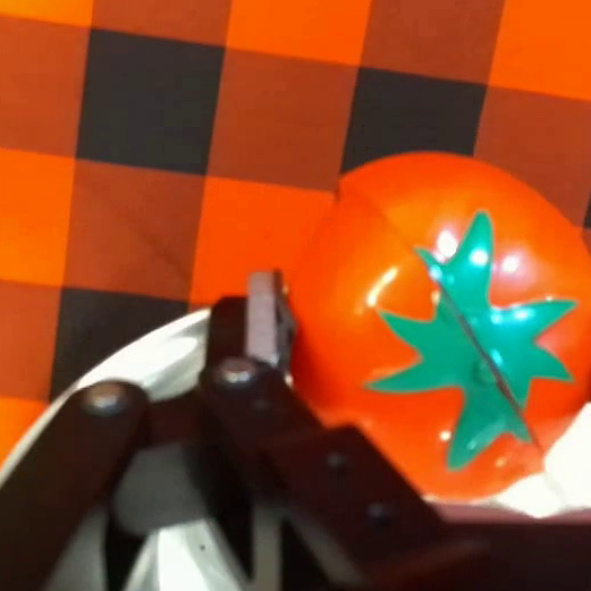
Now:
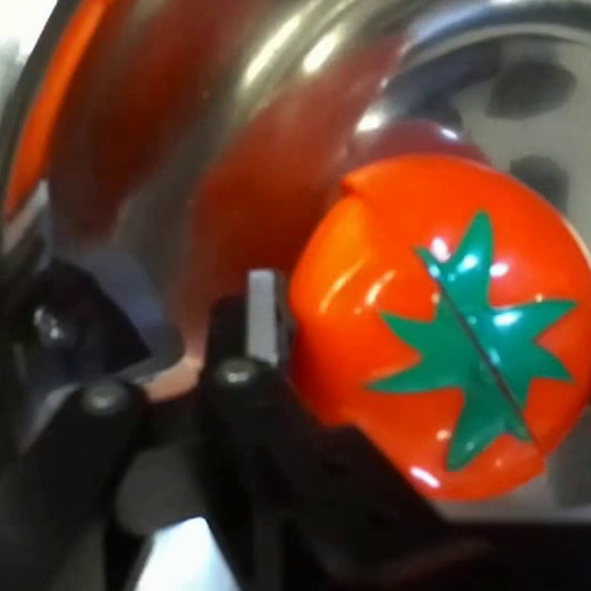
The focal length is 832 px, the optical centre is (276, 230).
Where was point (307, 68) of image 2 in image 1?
hidden
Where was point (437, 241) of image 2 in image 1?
moved
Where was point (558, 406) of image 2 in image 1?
moved
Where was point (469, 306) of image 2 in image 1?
moved
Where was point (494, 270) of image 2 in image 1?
moved
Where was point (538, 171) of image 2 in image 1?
hidden
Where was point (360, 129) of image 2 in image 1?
hidden
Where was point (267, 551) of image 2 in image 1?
on the gripper
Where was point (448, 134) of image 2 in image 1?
hidden
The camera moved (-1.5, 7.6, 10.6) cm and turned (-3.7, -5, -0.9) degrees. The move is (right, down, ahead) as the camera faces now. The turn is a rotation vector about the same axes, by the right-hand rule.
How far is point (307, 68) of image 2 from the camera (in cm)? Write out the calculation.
In image 1: hidden, so can't triangulate
Depth ≈ 16.6 cm
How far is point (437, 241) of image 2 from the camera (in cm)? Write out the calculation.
In image 1: it moved, so can't triangulate
Depth ≈ 13.7 cm
